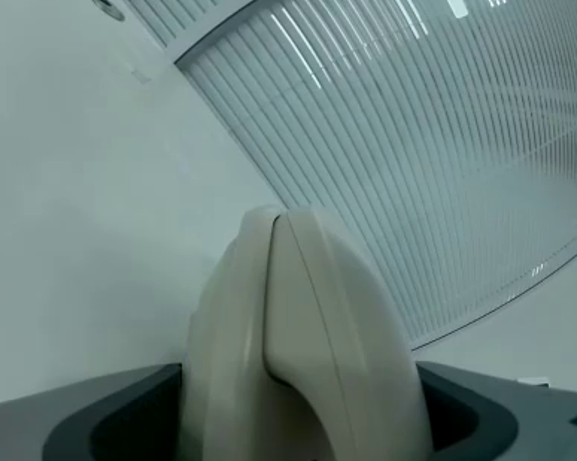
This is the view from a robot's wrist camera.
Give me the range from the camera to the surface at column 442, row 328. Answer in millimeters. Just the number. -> 694
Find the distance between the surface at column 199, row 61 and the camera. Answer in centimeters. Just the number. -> 36.8
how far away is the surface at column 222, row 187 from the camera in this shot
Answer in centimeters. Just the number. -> 27.9
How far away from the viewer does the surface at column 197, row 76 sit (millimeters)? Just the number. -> 380
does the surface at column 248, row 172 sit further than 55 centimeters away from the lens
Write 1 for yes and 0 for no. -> 0
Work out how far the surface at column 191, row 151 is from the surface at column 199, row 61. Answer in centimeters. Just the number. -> 26.1
